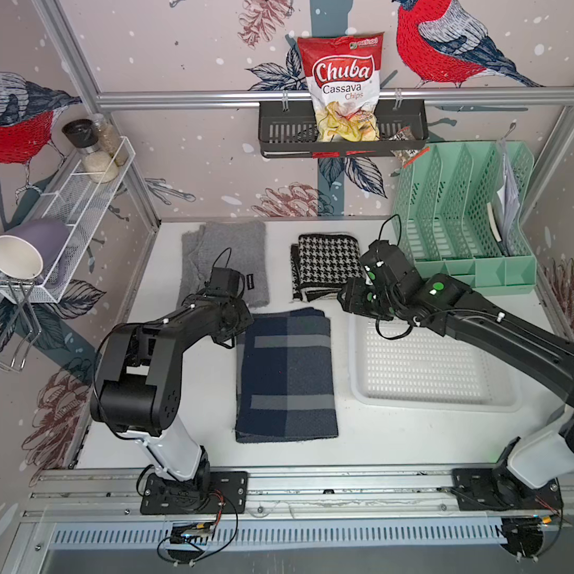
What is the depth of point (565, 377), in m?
0.44
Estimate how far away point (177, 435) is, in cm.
58.3
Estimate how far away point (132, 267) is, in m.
1.18
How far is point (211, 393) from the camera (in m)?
0.88
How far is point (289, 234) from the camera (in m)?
1.19
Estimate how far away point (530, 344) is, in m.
0.48
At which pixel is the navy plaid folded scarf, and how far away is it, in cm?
(287, 394), 85.7 cm
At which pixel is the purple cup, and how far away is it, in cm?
(23, 252), 62.1 cm
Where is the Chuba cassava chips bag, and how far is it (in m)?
(347, 105), 0.866 m
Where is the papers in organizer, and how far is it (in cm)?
(502, 213), 94.2 cm
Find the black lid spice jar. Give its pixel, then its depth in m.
(84, 134), 0.793 m
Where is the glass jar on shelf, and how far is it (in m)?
(108, 138), 0.865 m
